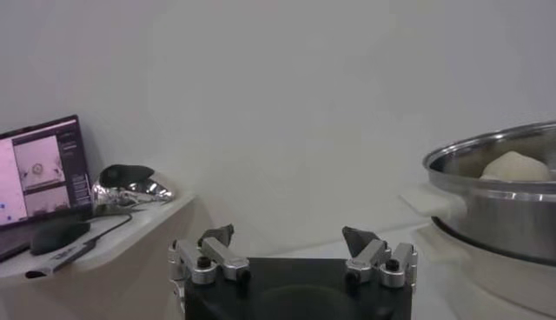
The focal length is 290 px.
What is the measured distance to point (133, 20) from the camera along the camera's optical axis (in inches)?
26.82

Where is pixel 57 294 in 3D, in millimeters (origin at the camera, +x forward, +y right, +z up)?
(821, -644, -386)

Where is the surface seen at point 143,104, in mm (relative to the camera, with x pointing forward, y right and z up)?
(706, -337, 140)

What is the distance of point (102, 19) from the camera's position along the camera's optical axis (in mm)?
689

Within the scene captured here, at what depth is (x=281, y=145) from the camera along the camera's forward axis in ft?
2.244

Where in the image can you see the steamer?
[512,216]

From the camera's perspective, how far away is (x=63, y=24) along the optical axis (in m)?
0.701

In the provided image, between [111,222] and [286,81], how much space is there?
47.9 cm

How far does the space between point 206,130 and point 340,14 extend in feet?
1.334

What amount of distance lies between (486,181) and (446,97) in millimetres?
440

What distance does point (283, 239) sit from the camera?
0.721m

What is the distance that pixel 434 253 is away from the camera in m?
0.335

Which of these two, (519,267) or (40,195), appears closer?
(519,267)

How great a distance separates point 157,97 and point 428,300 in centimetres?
69.8

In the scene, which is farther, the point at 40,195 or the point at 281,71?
the point at 40,195

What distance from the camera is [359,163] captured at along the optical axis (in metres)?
0.672

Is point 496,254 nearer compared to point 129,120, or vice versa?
point 496,254

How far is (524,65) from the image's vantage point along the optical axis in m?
0.604
